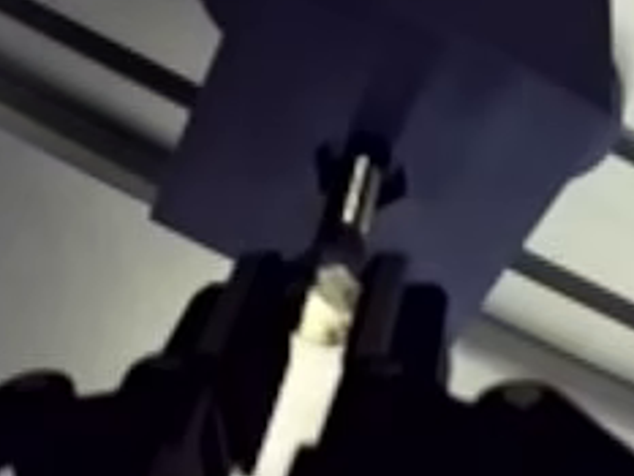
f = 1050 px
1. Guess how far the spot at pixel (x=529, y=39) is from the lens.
~20.0 cm.
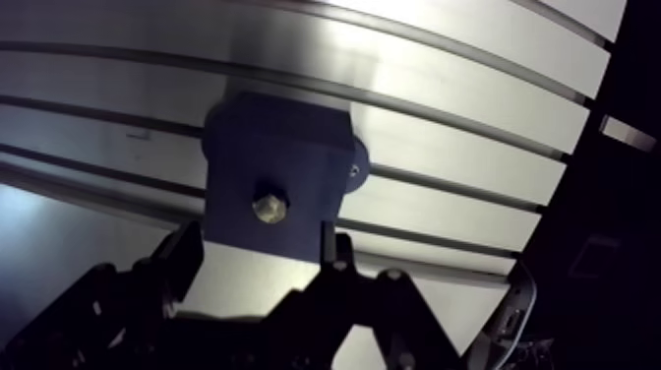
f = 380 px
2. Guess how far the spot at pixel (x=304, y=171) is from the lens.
~19.2 cm.
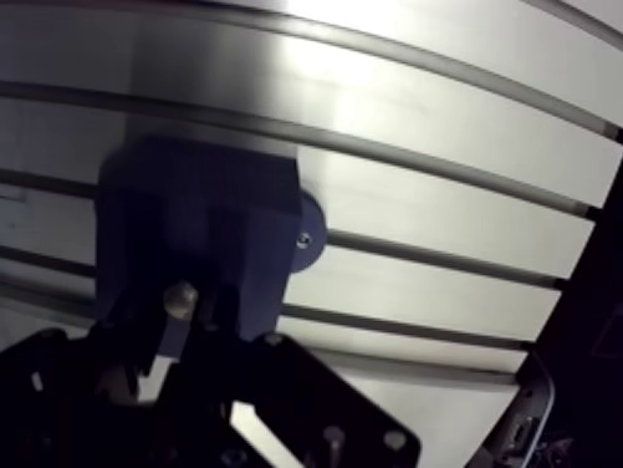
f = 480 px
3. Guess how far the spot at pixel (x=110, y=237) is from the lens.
~16.6 cm.
